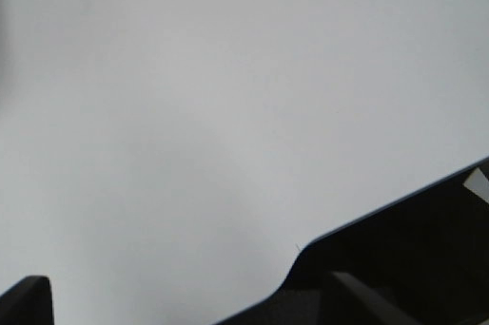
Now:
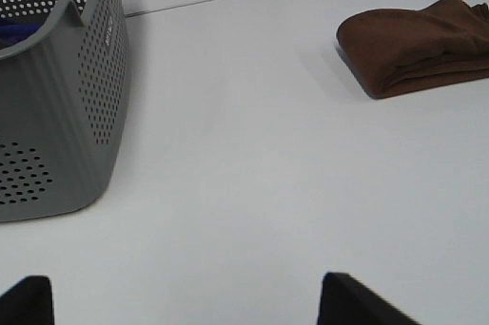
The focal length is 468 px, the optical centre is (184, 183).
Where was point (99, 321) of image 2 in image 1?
[16, 243]
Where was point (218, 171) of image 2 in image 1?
[109, 57]
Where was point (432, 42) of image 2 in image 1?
out of view
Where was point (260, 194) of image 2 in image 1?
[158, 77]
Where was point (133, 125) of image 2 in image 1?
out of view
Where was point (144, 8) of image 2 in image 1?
out of view
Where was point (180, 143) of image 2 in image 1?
[60, 28]
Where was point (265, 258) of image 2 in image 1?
[173, 146]
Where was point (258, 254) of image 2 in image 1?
[165, 144]
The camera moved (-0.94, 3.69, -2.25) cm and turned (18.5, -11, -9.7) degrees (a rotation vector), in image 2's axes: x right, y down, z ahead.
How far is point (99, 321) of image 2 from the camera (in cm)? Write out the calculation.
Match in image 1: (16, 243)
Lens distortion: small
Corrected for the turn = (16, 243) rotated by (-18.5, 11, 9.7) degrees = (81, 377)
Shift in y = 377 - 321 = 56 px
Pixels from centre = 377 - 183 = 194 px
Depth = (focal length * move down - pixels from centre * move ahead) / shift = (468 * 3.69 - 194 * (-2.25)) / 56 = (1726.92 - (-436.5)) / 56 = 2163.42 / 56 = 38.6 cm
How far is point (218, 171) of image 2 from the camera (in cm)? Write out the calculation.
Match in image 1: (109, 57)
Lens distortion: small
Corrected for the turn = (109, 57) rotated by (-18.5, 11, 9.7) degrees = (210, 208)
Shift in y = 208 - 171 = 37 px
Pixels from centre = 208 - 183 = 25 px
Depth = (focal length * move down - pixels from centre * move ahead) / shift = (468 * 3.69 - 25 * (-2.25)) / 37 = (1726.92 - (-56.25)) / 37 = 1783.17 / 37 = 48.2 cm
